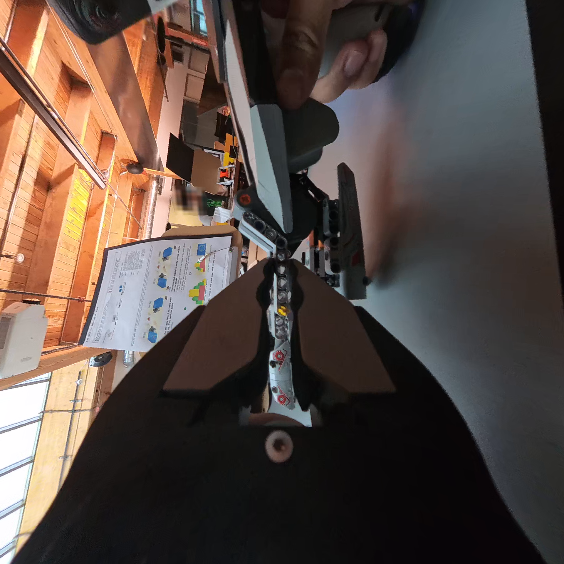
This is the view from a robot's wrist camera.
(1) Is the point at (40, 172) less than 7.6 metres out from the lens?
Solution: Yes
(2) Where along the depth axis is the point at (71, 342), counting from the camera in metres? Tell me briefly.
Solution: 4.561 metres from the camera.
(3) How much further from the lens than the point at (325, 166) is the point at (252, 259) in metres? Tell me briefly.
Solution: Estimated 0.454 metres.
(4) How much distance separates the camera from the point at (330, 322) in metres? Tell me briefly.
Solution: About 0.087 metres from the camera.
(5) Which is the more distant of the point at (288, 231) and the point at (528, 496)? Tell me briefly.
Solution: Farther: the point at (288, 231)
